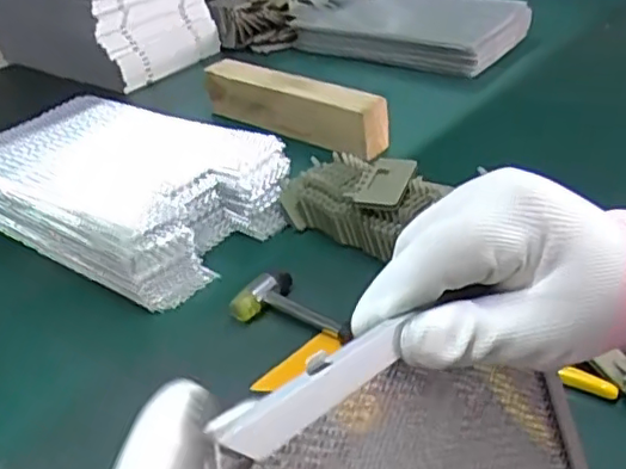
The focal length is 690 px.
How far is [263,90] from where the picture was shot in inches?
34.48

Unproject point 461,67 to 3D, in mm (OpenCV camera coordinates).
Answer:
(216, -242, 995)

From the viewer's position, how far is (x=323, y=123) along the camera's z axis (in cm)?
85.3

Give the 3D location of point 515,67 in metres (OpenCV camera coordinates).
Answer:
(0.326, -0.269, 1.098)

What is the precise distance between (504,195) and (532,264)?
27 mm

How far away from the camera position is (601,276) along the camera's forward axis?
0.814ft

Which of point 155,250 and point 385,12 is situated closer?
point 155,250

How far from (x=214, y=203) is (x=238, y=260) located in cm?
6.3

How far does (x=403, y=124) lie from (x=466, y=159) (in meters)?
0.196

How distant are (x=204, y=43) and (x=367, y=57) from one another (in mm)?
262

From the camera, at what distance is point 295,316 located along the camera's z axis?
59.2cm

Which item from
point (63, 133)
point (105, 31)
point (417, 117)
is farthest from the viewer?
point (417, 117)

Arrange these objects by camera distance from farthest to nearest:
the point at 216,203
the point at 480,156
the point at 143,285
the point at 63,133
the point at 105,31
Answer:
the point at 480,156 → the point at 105,31 → the point at 63,133 → the point at 216,203 → the point at 143,285

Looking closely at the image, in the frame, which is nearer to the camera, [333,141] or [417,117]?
[333,141]

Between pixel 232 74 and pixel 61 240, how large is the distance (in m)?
0.353

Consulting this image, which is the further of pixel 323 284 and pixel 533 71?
pixel 533 71

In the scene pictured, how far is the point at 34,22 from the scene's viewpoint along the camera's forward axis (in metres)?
1.130

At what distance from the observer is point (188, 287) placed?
2.137ft

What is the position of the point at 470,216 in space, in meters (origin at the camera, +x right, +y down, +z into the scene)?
(0.058, -0.007, 0.250)

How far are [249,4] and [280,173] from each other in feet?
1.896

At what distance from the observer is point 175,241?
2.121ft

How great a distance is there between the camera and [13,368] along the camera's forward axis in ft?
1.970

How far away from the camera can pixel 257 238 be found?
2.320 ft
